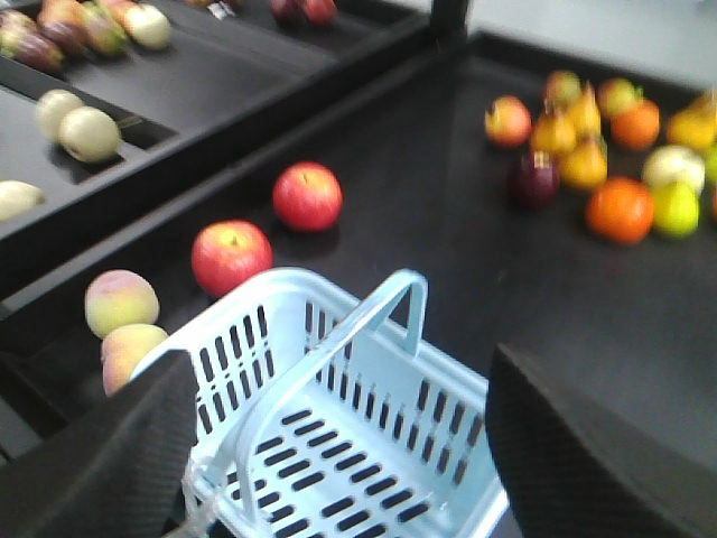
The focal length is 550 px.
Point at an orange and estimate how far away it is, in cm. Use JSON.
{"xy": [621, 206], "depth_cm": 77.1}
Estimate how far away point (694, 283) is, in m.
0.752
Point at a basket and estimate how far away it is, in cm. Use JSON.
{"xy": [340, 426], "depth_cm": 57.0}
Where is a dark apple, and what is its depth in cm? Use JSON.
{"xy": [533, 179], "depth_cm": 80.6}
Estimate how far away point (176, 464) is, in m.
0.101
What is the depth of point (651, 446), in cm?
7.9
